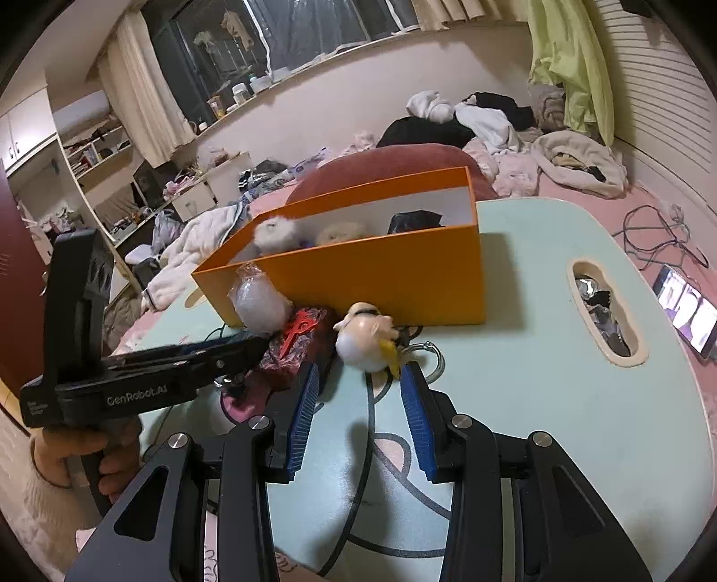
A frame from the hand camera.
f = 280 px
Question: How far away does the surface at x=227, y=329 sit from the point where this was shot? No need to be exact. Reply in plain English.
Answer: The distance between the camera and the surface at x=227, y=329 comes out to 258 millimeters.

Question: The surface at x=458, y=370 from the surface at x=281, y=354, distance? No need to be exact. Reply in plain English.
Answer: The surface at x=281, y=354 lies at a distance from the surface at x=458, y=370 of about 101 millimeters.

Question: Tell me the distance from the camera to the surface at x=381, y=447. No need to be exact. Reply in plain English.
Answer: From where the picture was taken, the surface at x=381, y=447 is about 121 millimeters away.

Question: How far from the camera would you say the surface at x=343, y=230 is? No need to be exact. Reply in plain English.
Answer: The camera is separated from the surface at x=343, y=230 by 264 millimeters.

Question: Is the surface at x=316, y=446 or is the surface at x=281, y=354 the farther one from the camera? Reply in plain English.
Answer: For the surface at x=316, y=446 versus the surface at x=281, y=354, the deeper object is the surface at x=281, y=354.

Question: Which is the far one, the surface at x=506, y=163 or the surface at x=458, y=370? Reply in plain English.
Answer: Of the surface at x=506, y=163 and the surface at x=458, y=370, the more distant from the viewpoint is the surface at x=506, y=163.

